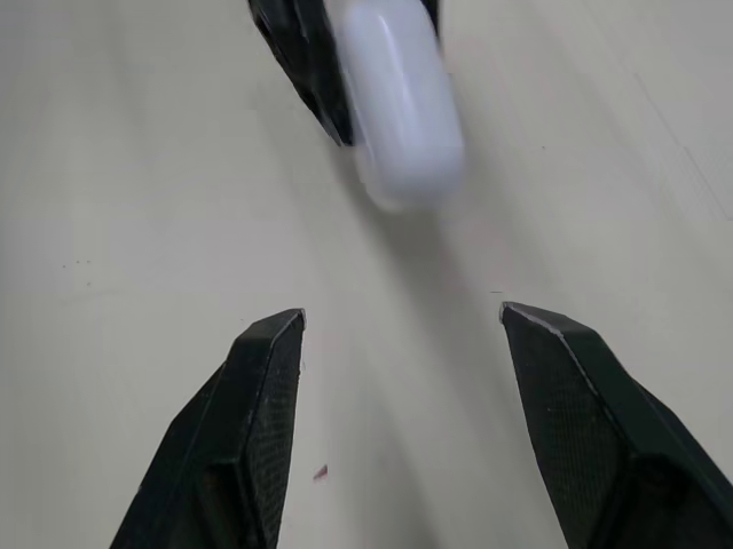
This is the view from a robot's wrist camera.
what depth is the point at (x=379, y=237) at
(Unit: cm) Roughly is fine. 18
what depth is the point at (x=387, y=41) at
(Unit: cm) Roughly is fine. 10
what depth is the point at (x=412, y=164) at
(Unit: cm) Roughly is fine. 10
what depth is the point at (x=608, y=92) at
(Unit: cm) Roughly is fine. 22
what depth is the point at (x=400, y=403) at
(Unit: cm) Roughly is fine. 16
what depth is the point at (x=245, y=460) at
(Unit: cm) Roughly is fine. 6
